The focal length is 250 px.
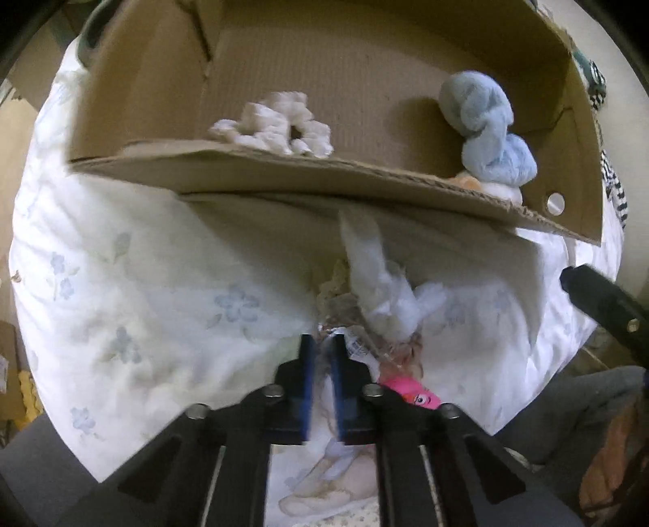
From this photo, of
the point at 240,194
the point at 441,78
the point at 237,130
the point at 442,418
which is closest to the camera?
the point at 442,418

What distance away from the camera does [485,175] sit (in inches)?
4.93

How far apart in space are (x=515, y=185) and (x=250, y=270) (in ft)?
0.590

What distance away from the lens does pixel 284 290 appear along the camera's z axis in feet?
0.416

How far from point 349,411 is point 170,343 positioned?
97 millimetres

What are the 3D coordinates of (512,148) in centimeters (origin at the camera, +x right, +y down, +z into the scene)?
(12.8, -8.5, 11.4)

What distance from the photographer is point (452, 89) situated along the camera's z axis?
0.361 feet

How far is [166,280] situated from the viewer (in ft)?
0.364

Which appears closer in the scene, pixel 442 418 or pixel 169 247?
pixel 442 418

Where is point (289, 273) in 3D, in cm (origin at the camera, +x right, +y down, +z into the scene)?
(-1.7, -0.1, 12.7)

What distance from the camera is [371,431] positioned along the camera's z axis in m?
0.067

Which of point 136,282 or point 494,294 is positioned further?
point 494,294

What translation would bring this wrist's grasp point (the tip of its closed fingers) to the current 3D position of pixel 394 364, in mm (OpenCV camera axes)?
(42, 17, 4)

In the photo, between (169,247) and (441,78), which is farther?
(441,78)

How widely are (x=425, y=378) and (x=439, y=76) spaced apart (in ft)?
0.766

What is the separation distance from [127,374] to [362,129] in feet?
0.671

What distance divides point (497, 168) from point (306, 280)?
14.0cm

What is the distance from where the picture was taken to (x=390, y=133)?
140 millimetres

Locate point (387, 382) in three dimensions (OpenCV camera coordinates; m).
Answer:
(0.039, 0.062, 0.133)

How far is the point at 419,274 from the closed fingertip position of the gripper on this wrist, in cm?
7.3

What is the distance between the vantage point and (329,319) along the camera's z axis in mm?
127

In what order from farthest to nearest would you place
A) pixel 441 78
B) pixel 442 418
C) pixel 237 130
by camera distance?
pixel 441 78 → pixel 237 130 → pixel 442 418

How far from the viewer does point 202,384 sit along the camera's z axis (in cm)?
11.4

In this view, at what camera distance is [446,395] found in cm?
15.0

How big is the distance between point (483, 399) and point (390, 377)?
107mm

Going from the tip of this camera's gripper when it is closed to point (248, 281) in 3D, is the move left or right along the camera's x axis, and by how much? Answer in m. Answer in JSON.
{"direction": "left", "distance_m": 0.037}

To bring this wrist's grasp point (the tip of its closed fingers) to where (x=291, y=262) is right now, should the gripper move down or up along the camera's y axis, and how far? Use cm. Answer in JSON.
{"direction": "up", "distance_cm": 4.2}
